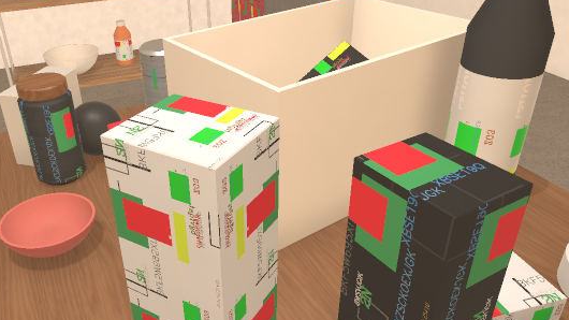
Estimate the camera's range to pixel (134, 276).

Approximately 33.0 centimeters.

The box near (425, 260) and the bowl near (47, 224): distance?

Approximately 40.4 centimeters.

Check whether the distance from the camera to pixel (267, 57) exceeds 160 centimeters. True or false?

False.

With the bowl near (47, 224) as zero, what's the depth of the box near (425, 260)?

Approximately -21.7 centimeters.

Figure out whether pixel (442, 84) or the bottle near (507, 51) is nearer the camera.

The bottle near (507, 51).

